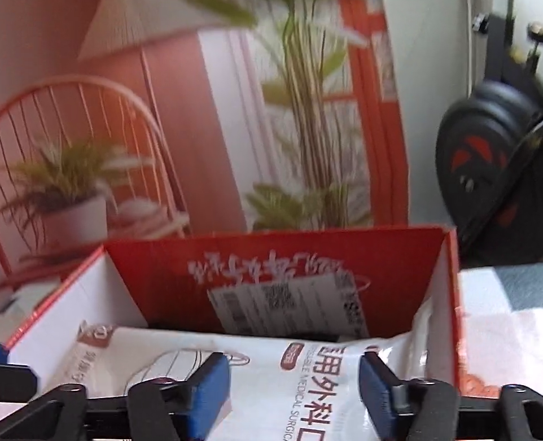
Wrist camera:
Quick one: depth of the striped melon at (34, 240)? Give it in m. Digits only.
No striped melon in this image.
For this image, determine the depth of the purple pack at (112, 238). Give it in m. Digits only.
No purple pack in view.
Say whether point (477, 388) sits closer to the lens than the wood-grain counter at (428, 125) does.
Wood-grain counter not found.
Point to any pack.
(301, 410)
